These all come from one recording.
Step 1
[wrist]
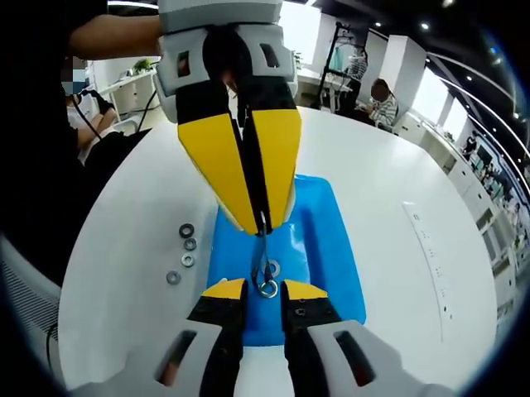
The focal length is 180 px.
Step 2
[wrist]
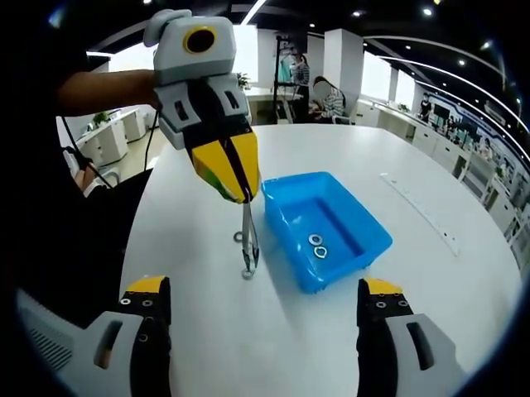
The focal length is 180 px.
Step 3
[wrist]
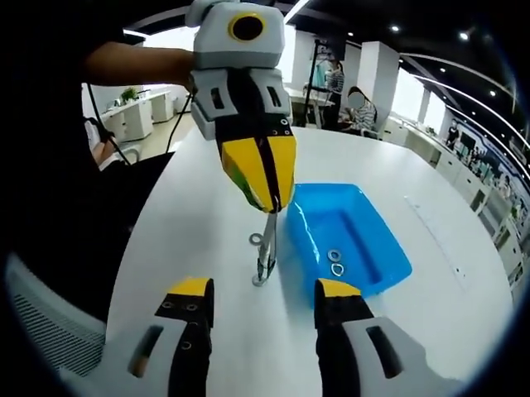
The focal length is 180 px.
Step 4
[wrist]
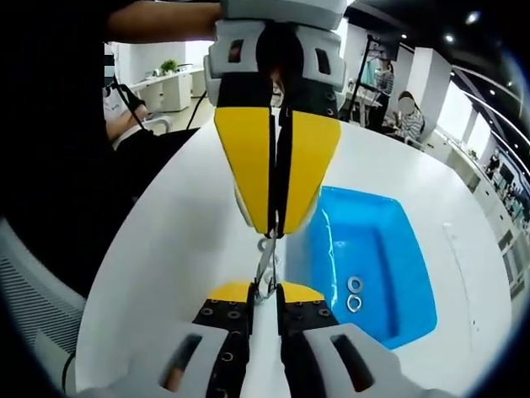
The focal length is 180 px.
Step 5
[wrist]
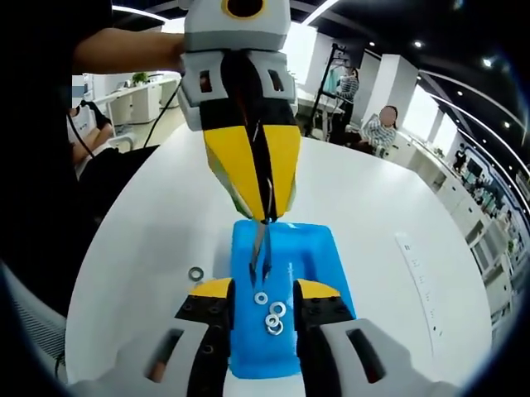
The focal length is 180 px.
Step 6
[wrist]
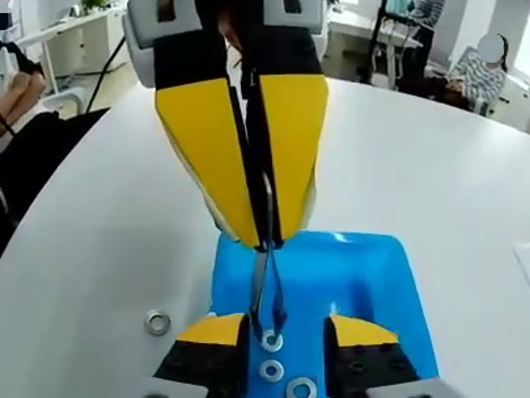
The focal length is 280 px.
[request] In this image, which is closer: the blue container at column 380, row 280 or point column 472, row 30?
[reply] the blue container at column 380, row 280
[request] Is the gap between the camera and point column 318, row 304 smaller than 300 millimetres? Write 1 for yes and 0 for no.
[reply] 1
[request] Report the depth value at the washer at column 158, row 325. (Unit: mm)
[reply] 171 millimetres
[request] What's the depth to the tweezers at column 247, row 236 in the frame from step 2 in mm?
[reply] 143 millimetres
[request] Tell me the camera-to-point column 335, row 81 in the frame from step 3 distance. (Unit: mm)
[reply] 1486 millimetres
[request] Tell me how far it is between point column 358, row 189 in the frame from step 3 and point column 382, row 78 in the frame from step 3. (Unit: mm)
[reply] 4355 millimetres
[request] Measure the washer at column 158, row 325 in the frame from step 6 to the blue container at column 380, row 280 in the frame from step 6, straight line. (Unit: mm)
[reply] 161 millimetres
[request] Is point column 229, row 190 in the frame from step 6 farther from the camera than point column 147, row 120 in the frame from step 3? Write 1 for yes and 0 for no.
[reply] 0
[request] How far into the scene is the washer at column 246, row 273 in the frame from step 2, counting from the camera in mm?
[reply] 200 millimetres
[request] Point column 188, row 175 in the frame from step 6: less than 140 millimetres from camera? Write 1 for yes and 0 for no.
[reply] 0
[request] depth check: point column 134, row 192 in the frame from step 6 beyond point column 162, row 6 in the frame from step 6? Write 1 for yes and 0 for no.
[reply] 1
